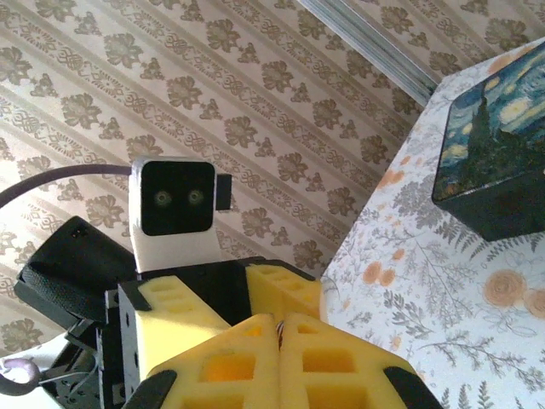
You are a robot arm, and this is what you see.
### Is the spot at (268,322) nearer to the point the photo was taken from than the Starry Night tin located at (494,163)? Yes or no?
Yes.

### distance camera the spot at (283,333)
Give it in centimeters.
7.7 centimeters.

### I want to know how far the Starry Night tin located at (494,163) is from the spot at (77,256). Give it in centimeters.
36.0 centimeters.

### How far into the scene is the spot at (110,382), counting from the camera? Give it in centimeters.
15.8 centimeters.

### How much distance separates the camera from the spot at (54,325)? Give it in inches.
24.3 inches.

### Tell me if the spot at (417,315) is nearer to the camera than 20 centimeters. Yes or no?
No.

